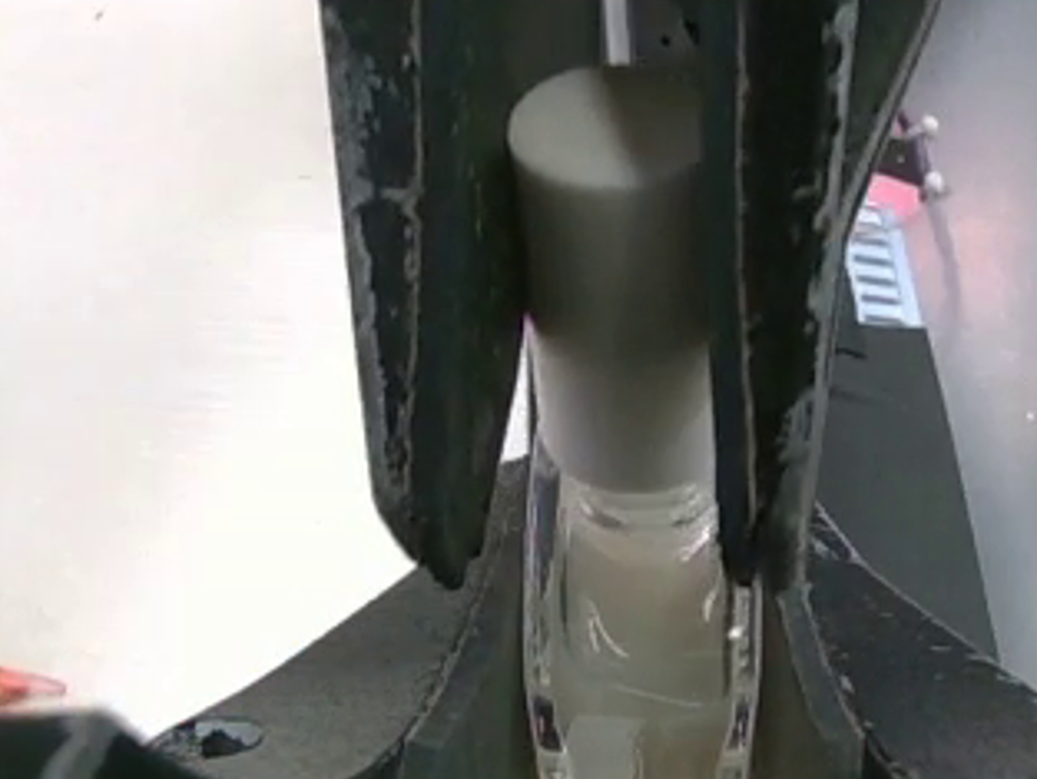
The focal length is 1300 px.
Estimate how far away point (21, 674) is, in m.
0.382
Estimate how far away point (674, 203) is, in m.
0.087
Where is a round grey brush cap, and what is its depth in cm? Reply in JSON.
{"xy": [607, 137], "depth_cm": 8.7}
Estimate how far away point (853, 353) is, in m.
0.526
